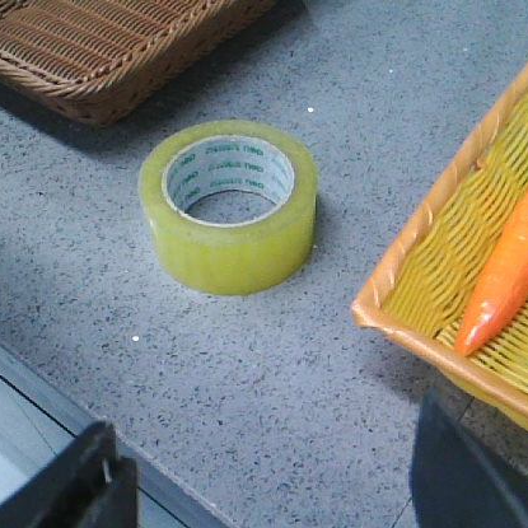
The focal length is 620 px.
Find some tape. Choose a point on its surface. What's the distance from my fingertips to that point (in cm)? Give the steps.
Where the fingertips would meet: at (272, 462), depth ≈ 11.7 cm
Tape: at (205, 159), depth ≈ 41.9 cm
Ahead = object depth - fingertip depth = 41.9 - 11.7 = 30.2 cm
Right of the fingertips ≈ -3.7 cm
Down from the fingertips ≈ -11.9 cm
Total distance = √(ahead² + right² + down²) = √(30.2² + (-3.7)² + (-11.9)²) = 32.7 cm
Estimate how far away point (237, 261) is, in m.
0.366
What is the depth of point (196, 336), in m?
0.375
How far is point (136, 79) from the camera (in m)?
0.447
